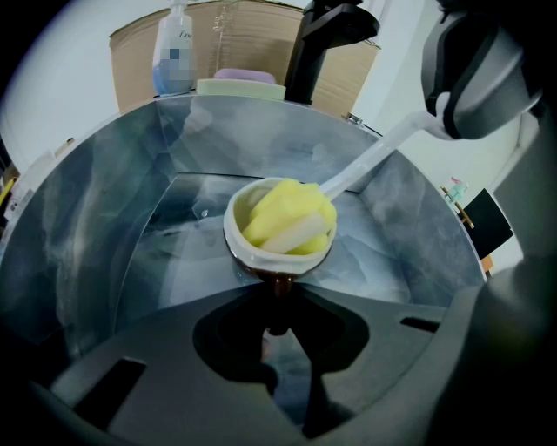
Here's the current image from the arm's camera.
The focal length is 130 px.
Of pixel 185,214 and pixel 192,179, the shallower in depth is pixel 185,214.
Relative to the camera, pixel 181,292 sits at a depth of 4.2 inches.
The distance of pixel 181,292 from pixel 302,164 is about 9.8 inches.
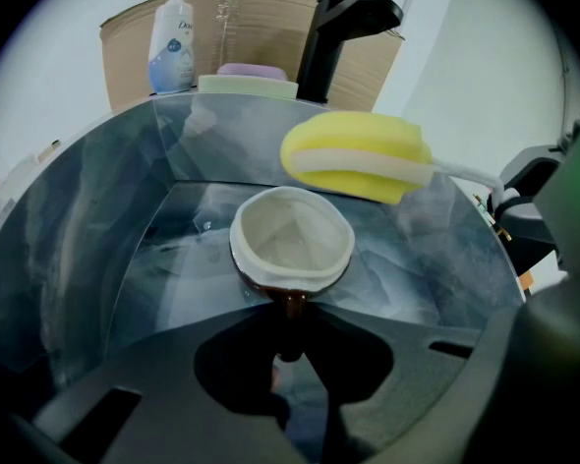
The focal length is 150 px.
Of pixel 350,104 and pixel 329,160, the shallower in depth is pixel 329,160.
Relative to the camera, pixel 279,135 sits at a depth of 6.8 inches.
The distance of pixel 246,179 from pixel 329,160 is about 7.4 inches.
